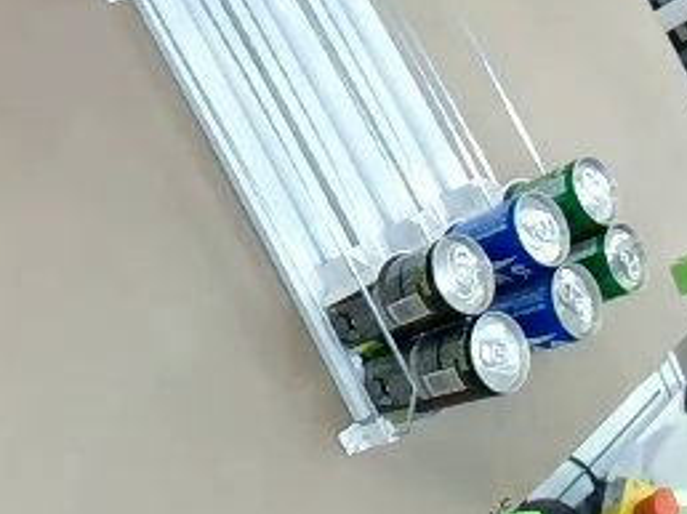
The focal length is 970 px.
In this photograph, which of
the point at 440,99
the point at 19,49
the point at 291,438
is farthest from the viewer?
the point at 440,99

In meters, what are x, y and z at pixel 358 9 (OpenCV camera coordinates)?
(0.016, -0.205, 0.791)

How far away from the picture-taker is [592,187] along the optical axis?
2.230ft

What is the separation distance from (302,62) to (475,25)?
9.19 inches

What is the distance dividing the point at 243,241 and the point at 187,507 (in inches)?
7.39

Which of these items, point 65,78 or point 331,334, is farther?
point 331,334

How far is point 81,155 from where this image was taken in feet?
1.991

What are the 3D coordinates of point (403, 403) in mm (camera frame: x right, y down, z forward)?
(42, 98, 646)

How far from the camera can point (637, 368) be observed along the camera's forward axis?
0.899 metres

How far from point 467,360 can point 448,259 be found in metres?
0.063

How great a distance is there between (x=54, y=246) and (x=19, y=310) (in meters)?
0.048

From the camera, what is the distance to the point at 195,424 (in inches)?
23.77

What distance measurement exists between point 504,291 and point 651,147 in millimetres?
453

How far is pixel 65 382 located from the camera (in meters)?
0.558

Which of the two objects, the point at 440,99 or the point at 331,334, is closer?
the point at 331,334

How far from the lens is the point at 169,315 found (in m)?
0.615

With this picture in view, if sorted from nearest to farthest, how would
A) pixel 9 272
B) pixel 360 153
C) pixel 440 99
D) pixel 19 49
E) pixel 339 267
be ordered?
pixel 9 272 → pixel 19 49 → pixel 339 267 → pixel 360 153 → pixel 440 99

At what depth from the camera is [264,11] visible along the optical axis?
72.7 cm

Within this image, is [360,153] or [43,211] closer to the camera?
[43,211]

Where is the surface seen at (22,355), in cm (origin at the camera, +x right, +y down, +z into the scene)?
(-18.9, 5.9, 54.7)

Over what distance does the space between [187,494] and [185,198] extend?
19.7 centimetres

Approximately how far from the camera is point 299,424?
652mm

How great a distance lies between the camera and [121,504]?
559 millimetres
